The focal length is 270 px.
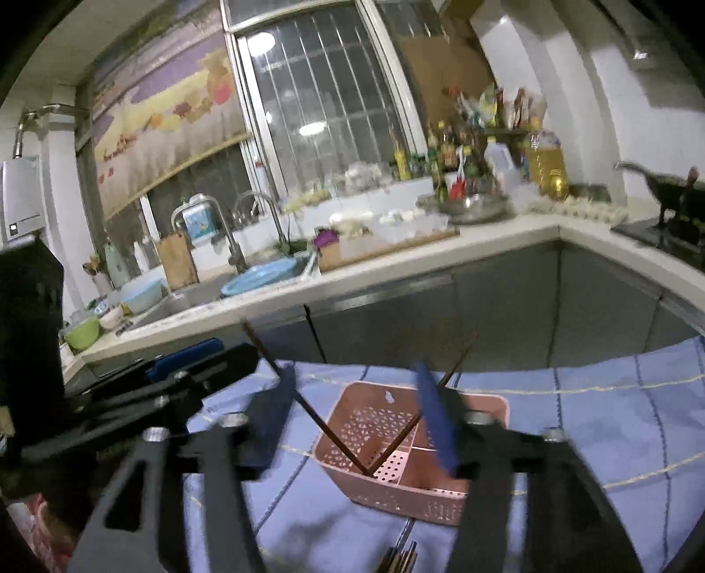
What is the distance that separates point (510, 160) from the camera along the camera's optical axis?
0.78 meters

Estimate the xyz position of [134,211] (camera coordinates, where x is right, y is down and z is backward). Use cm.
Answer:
(-121.2, -49.4, -105.3)

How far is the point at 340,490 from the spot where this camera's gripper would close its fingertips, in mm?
212

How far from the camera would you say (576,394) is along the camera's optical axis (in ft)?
0.89

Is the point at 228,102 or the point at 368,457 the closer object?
the point at 368,457

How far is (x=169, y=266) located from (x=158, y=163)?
0.55 m

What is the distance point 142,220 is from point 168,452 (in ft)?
5.17

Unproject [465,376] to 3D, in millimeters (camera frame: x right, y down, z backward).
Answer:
(175, 119, -393)

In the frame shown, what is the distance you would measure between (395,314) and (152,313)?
1.00 metres

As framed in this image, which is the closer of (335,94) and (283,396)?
(283,396)

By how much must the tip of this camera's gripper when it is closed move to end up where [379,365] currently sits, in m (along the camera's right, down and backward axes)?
(0.066, 0.140, -0.606)

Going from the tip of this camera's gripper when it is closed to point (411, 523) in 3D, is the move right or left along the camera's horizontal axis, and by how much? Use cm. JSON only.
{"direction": "right", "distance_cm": 5.9}

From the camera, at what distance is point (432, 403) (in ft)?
0.31

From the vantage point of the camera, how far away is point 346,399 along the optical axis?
270 mm

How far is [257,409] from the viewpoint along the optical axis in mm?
84

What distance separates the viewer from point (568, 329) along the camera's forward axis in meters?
0.66

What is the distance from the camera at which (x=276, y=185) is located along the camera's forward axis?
116.4cm

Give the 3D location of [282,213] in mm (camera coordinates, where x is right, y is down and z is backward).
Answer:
(-308, -369, -1075)

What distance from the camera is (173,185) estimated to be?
1.05m

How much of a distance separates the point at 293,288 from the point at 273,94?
3.690 ft

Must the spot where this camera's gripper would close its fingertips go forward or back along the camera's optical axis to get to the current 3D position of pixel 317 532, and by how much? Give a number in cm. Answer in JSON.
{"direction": "forward", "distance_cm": 9.1}

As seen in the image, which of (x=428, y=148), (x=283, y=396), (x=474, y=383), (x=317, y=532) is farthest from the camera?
(x=428, y=148)

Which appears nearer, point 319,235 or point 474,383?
point 474,383

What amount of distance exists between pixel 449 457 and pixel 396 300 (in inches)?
23.60

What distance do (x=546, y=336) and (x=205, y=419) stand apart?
989 mm

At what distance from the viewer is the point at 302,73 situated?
1009 mm

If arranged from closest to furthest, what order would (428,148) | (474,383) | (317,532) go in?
(317,532) < (474,383) < (428,148)
